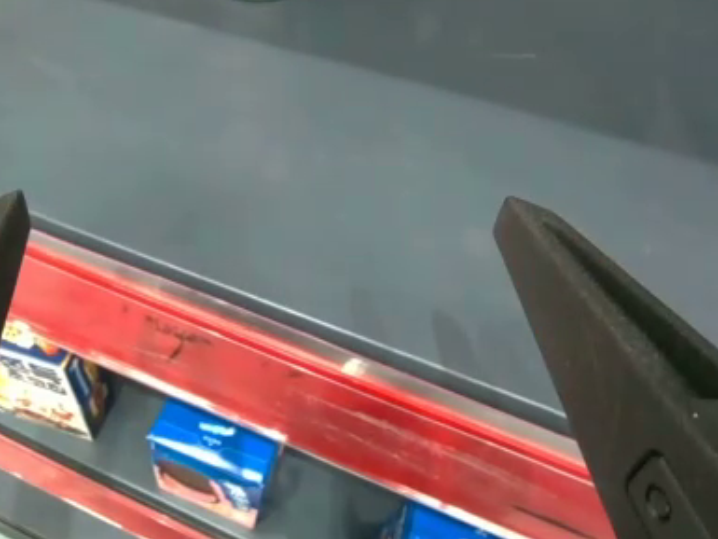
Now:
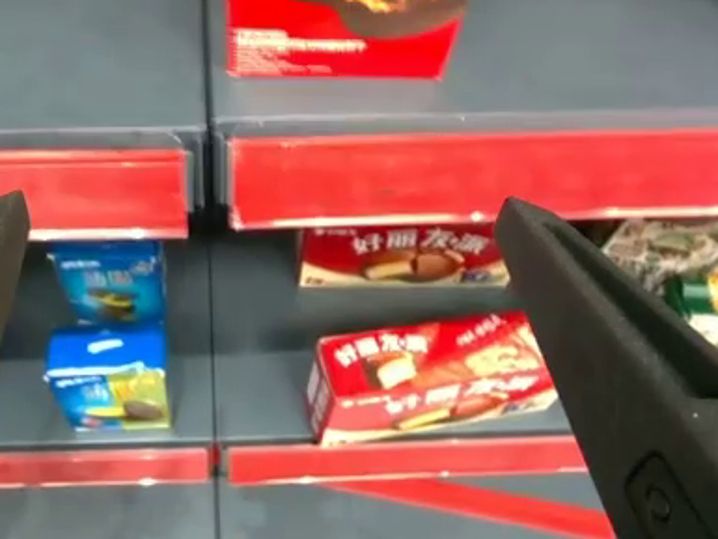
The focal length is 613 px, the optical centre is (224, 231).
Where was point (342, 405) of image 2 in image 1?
out of view
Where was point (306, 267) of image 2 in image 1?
hidden
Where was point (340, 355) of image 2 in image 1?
out of view
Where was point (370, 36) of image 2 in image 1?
out of view
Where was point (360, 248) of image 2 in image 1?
out of view
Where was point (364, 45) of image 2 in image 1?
out of view
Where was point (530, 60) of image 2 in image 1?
out of view
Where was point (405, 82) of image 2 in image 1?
out of view
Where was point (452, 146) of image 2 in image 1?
out of view
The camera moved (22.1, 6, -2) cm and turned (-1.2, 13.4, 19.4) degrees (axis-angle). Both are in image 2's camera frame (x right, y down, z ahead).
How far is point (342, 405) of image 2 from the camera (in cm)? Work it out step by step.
Same point in image 1: out of view, so can't triangulate
Depth ≈ 51.9 cm
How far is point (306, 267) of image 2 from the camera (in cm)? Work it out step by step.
Same point in image 1: hidden, so can't triangulate
Depth ≈ 67.4 cm
